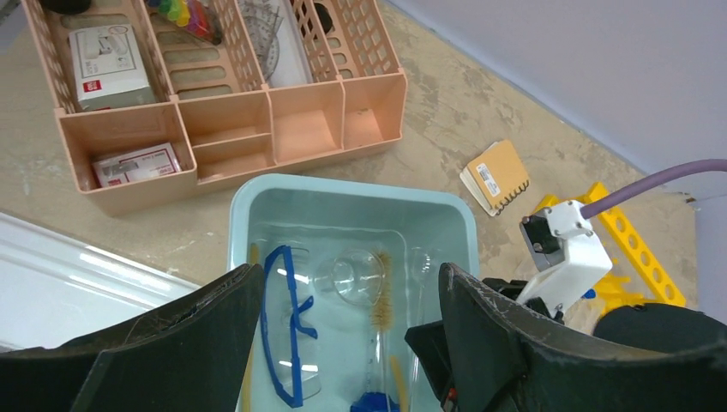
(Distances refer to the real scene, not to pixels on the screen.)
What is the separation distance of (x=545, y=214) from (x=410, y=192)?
0.388ft

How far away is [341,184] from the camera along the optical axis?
0.991ft

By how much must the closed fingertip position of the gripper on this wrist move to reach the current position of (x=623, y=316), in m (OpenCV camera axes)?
(0.120, 0.022, 0.013)

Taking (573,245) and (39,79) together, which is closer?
(573,245)

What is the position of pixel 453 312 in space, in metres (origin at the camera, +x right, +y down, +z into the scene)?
(0.029, 0.035, 0.124)

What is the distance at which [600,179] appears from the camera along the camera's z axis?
67.4 centimetres

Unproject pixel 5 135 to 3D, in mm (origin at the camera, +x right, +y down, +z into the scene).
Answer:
(-329, -67, 330)

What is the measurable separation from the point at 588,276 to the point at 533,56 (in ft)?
1.58

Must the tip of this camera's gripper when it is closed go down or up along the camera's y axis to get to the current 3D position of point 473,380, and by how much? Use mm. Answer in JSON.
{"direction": "down", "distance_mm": 22}

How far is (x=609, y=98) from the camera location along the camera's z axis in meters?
0.62

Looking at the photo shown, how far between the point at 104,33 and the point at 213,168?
0.16m

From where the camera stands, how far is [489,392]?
8.8cm

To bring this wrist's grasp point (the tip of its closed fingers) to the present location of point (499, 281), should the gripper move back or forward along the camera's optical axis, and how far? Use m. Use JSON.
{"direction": "forward", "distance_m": 0.120}

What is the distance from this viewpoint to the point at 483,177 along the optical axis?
53.8cm

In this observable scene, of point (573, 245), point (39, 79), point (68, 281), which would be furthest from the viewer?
point (39, 79)

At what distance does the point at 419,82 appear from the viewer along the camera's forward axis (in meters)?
0.55

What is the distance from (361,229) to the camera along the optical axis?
0.41 m

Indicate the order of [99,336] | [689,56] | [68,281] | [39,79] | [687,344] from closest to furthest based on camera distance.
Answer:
[99,336]
[687,344]
[68,281]
[39,79]
[689,56]

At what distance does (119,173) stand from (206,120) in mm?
94

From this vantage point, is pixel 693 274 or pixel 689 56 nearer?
pixel 689 56

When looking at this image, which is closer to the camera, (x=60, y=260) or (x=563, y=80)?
(x=60, y=260)

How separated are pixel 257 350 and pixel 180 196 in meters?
0.17

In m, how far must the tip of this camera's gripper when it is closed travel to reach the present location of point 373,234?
0.27

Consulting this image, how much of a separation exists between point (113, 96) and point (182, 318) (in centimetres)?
29.3

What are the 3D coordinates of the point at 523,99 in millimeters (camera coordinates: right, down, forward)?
(267, -191, 635)

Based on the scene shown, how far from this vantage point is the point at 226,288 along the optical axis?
11.1cm

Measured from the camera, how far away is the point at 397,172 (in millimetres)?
494
